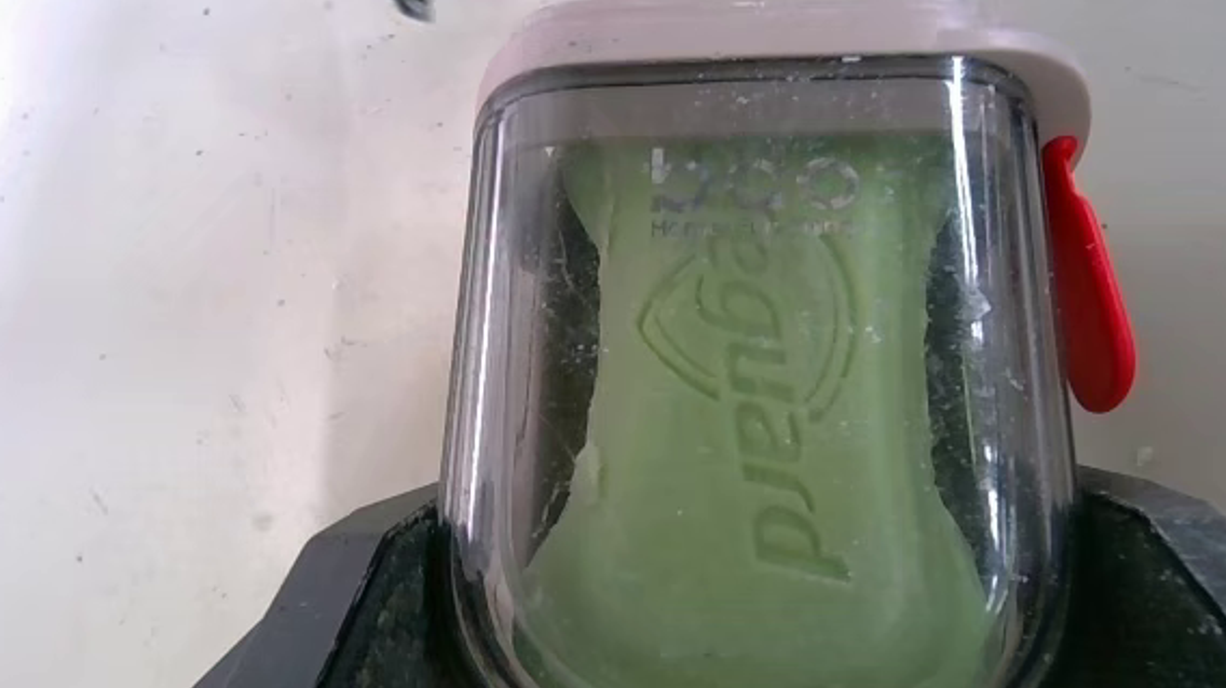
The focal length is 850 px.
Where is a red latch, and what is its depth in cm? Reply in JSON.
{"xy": [1099, 341], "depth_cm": 9.5}
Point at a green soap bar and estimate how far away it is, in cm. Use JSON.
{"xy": [754, 585], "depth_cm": 7.9}
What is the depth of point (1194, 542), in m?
0.069
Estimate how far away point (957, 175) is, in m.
0.087
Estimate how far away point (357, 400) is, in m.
0.131
